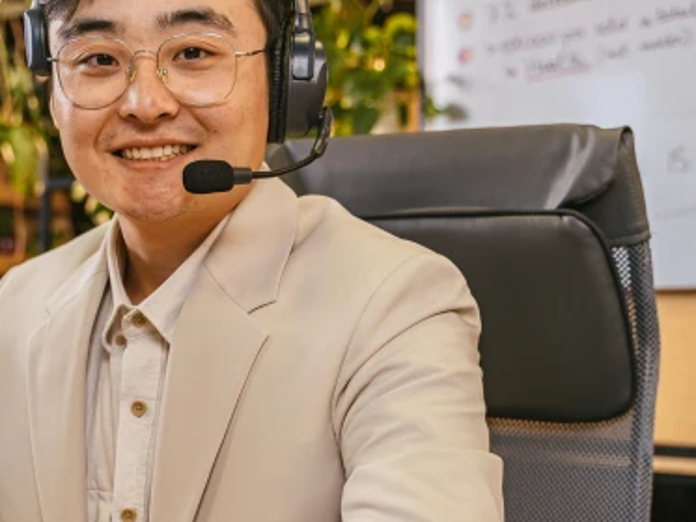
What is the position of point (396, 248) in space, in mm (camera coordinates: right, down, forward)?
(44, -11, 1190)

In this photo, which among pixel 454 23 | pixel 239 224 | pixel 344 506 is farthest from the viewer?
pixel 454 23

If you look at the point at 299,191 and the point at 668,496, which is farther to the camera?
the point at 668,496

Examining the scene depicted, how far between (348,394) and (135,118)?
34cm

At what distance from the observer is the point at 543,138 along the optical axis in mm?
1322

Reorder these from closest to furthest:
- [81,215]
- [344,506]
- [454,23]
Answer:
[344,506], [454,23], [81,215]

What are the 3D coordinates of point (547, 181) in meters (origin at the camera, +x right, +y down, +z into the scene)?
(0.20, -0.08, 1.29)

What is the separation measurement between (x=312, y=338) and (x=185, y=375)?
0.39ft

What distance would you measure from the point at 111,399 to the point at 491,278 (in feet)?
1.31

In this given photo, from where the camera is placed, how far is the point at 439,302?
115cm

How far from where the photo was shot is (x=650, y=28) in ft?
8.72

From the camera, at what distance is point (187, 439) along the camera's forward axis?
1109 mm

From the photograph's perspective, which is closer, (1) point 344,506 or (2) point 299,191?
(1) point 344,506

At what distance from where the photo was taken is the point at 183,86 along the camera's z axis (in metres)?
1.20

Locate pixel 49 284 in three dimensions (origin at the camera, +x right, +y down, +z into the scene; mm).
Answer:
(-322, 25, 1340)

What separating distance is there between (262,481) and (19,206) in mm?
6034

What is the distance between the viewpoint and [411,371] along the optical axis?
42.1 inches

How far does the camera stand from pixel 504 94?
2.86m

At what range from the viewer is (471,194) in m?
1.34

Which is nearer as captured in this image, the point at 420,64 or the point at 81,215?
the point at 420,64

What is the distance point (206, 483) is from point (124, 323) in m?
0.19

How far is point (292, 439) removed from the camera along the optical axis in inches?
43.8

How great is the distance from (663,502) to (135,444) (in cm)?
241
